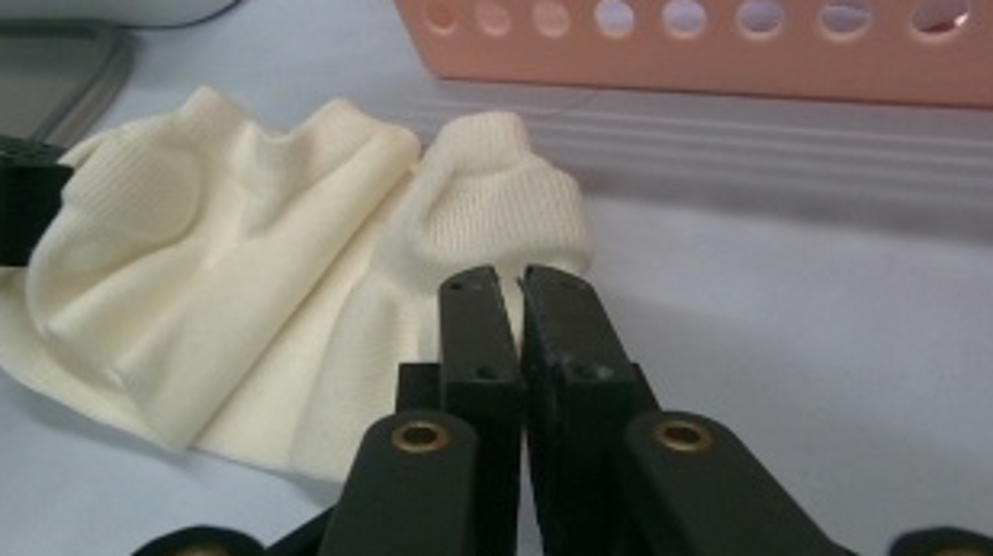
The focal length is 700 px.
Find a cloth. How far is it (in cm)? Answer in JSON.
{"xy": [216, 313], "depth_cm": 14.0}
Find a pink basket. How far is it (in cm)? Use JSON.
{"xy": [875, 4], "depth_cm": 12.5}
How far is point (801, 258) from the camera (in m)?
0.130
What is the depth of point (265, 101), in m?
0.218
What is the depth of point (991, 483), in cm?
10.0
